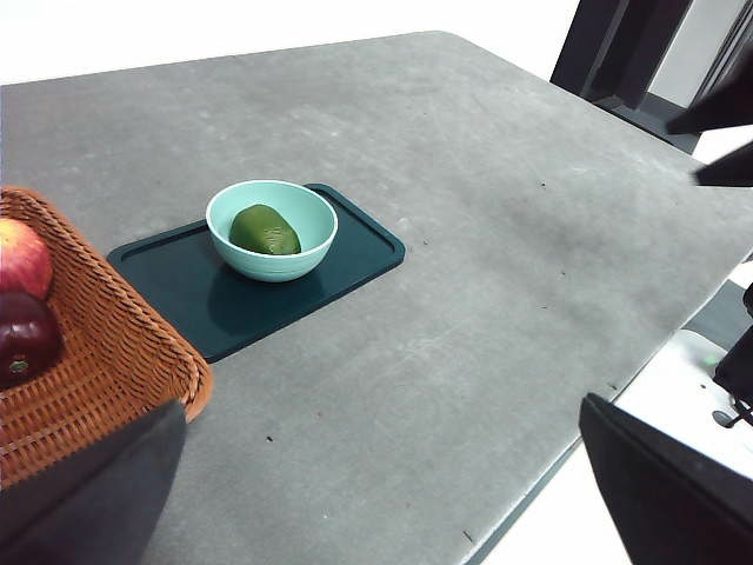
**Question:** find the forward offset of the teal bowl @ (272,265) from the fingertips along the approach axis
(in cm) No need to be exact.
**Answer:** 36 cm.

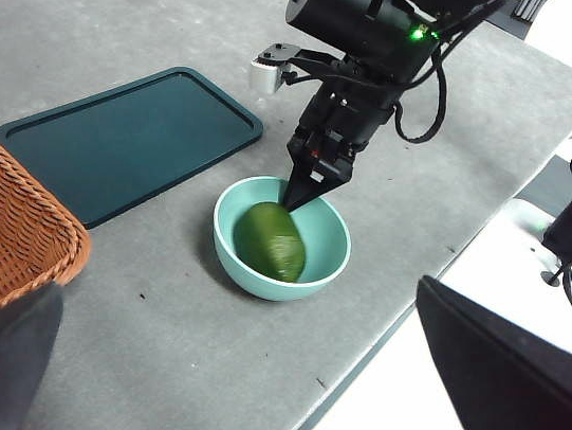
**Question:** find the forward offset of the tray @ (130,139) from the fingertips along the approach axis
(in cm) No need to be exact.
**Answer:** 41 cm.

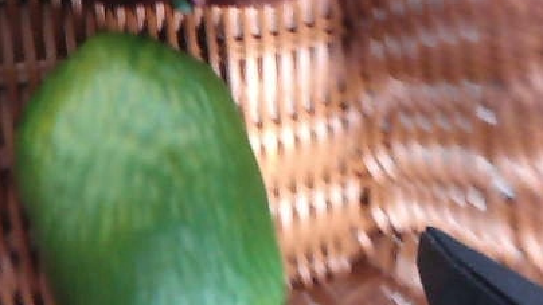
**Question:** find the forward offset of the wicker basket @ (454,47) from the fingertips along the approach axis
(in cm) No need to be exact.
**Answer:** 4 cm.

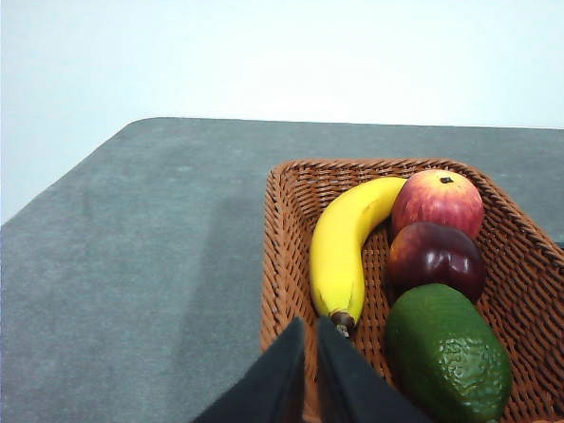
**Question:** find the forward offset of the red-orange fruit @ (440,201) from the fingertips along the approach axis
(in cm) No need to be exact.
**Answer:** 20 cm.

